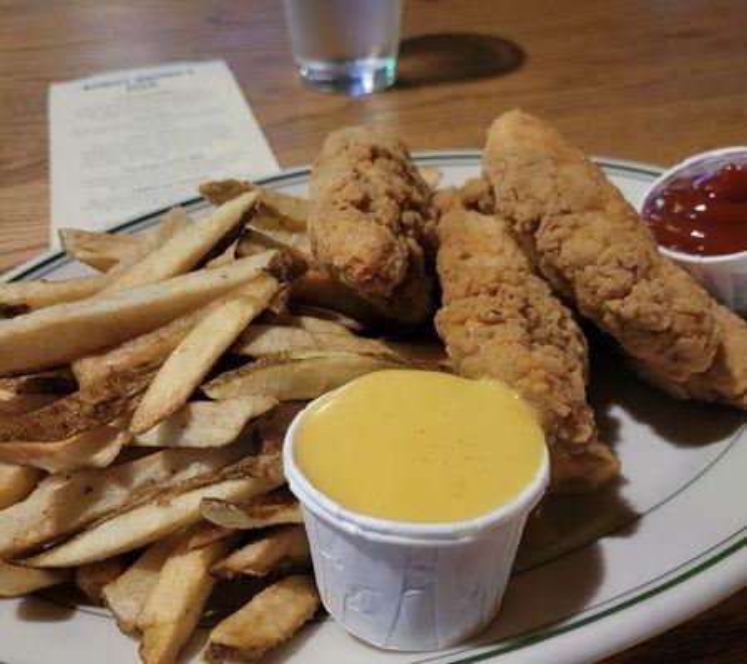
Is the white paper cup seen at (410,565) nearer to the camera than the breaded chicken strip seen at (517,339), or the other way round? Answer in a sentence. For the breaded chicken strip seen at (517,339) versus the white paper cup seen at (410,565), closer to the camera is the white paper cup.
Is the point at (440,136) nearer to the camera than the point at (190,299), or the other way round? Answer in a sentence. For the point at (190,299) versus the point at (440,136), closer to the camera is the point at (190,299).
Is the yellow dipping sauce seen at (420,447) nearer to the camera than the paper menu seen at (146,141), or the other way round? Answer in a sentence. For the paper menu seen at (146,141) versus the yellow dipping sauce seen at (420,447), closer to the camera is the yellow dipping sauce.
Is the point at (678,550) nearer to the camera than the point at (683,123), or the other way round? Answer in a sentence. For the point at (683,123) versus the point at (678,550), closer to the camera is the point at (678,550).
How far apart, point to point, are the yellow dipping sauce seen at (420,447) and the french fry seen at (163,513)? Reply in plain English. Straight-line distance, the yellow dipping sauce seen at (420,447) to the french fry seen at (163,513): 0.072 meters.
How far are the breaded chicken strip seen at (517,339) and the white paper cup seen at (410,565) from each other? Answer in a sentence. In the real scene, the breaded chicken strip seen at (517,339) and the white paper cup seen at (410,565) are separated by 0.079 meters, point to point.
